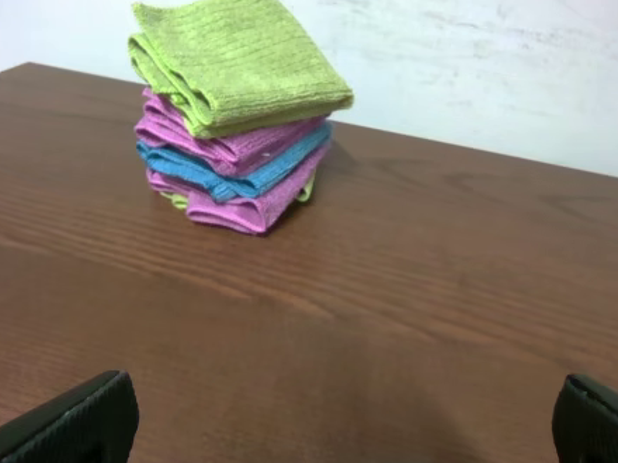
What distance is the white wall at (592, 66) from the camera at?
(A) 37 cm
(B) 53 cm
B
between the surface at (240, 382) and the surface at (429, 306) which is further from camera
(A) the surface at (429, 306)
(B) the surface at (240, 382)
A
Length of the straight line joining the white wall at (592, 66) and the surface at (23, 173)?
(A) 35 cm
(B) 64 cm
B
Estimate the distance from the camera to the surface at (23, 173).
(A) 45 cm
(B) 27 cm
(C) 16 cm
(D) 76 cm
A
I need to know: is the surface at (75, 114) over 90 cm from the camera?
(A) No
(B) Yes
A
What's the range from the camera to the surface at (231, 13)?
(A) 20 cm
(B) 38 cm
B
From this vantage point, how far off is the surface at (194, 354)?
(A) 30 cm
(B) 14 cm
A
